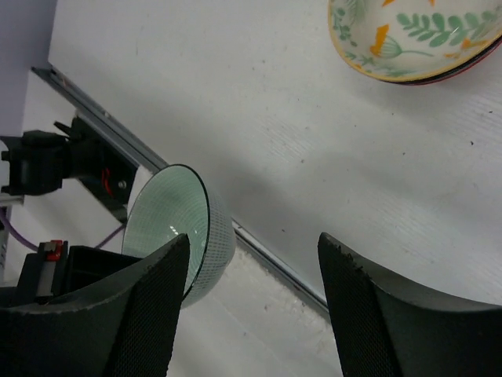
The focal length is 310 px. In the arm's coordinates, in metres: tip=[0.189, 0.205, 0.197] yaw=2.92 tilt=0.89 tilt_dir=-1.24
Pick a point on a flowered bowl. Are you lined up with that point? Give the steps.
Flowered bowl: at (396, 41)
Spot straight below the gripper: (359, 188)
Error right in the image ≈ 0.033 m
Error up in the image ≈ 0.121 m
Image right, in the arm's axes = (cos(yaw), sin(yaw)) = (cos(2.92), sin(2.92)) = (-0.976, 0.220)
Image up, in the arm's axes = (-sin(yaw), cos(yaw)) = (-0.220, -0.976)
Move = error right × image right + error up × image up = 0.033 × (-0.976, 0.220) + 0.121 × (-0.220, -0.976) = (-0.059, -0.111) m
New position = tip + move = (0.189, 0.205) + (-0.059, -0.111) = (0.130, 0.094) m
Length of the move = √((-0.059)² + (-0.111)²) = 0.126 m
Lined up (within 0.02 m)? 0.126 ≥ 0.02, so no
